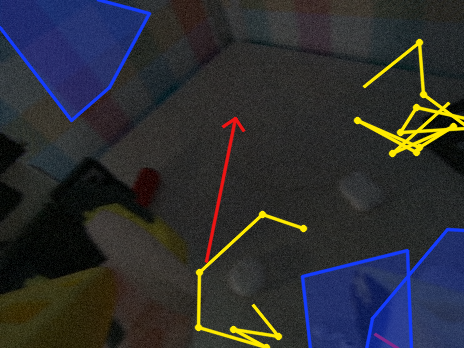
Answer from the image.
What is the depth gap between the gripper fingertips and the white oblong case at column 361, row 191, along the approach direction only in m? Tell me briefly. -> Approx. 0.275 meters.
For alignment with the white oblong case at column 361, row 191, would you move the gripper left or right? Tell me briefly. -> That's right.
